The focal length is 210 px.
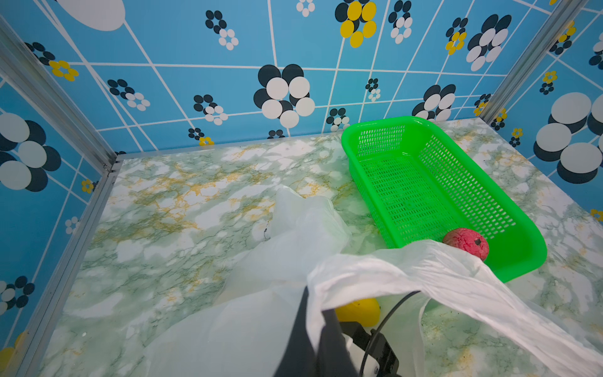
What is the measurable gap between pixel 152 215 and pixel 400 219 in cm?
52.8

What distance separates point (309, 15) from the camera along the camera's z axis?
0.44 m

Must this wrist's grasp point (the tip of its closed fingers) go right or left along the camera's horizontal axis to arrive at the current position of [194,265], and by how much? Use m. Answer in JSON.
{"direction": "left", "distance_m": 0.217}

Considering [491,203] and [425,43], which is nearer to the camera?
[491,203]

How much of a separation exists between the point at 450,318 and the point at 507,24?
27.14 inches

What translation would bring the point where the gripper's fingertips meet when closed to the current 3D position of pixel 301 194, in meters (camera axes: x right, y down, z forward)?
(-0.028, -0.008, 0.399)

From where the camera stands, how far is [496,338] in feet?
1.13

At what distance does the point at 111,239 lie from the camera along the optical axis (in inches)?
15.70

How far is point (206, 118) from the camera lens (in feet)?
1.78

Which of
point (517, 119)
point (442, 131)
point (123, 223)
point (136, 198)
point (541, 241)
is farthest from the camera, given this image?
point (517, 119)

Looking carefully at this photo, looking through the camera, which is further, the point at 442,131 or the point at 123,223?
the point at 442,131

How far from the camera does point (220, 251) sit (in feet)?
1.31

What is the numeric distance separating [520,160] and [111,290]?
100.6 centimetres

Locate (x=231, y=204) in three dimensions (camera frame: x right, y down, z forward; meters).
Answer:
(-0.183, 0.060, 0.463)

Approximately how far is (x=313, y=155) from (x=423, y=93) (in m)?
0.39

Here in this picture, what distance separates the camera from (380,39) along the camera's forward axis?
510 millimetres

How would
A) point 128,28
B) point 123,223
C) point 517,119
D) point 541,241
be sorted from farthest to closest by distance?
1. point 517,119
2. point 123,223
3. point 128,28
4. point 541,241

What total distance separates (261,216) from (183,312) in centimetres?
19.5

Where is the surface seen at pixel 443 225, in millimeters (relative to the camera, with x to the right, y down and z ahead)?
(285, 103, 465)

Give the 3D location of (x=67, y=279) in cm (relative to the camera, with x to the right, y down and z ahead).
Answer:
(-41.7, 16.4, 35.5)

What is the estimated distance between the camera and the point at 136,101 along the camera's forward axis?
18.69 inches

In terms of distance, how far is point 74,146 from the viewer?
0.47 m

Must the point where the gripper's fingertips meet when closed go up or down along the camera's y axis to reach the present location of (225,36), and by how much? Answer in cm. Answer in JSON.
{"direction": "up", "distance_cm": 31.7}

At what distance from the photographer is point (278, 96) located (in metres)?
0.55

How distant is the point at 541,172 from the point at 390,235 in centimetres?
57.9

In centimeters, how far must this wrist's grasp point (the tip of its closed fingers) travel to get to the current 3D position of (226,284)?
31.2

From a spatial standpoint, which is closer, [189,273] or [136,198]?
[189,273]
